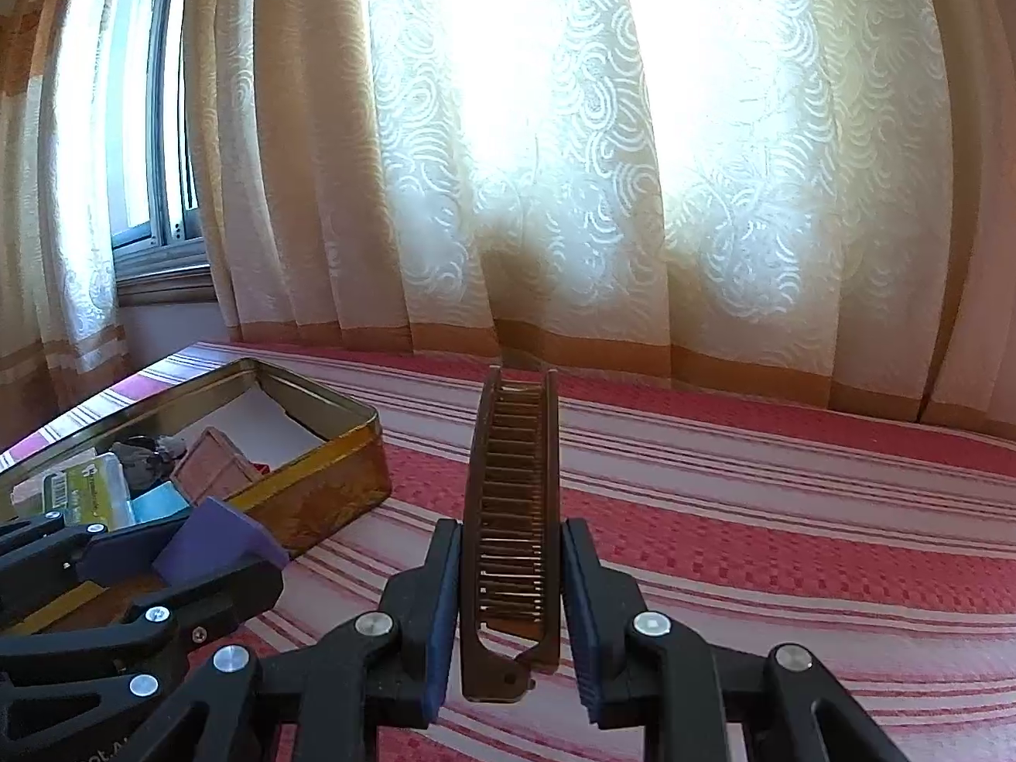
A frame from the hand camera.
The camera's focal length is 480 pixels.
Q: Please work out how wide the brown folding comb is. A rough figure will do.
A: 2 centimetres
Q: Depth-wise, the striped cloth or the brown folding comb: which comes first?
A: the brown folding comb
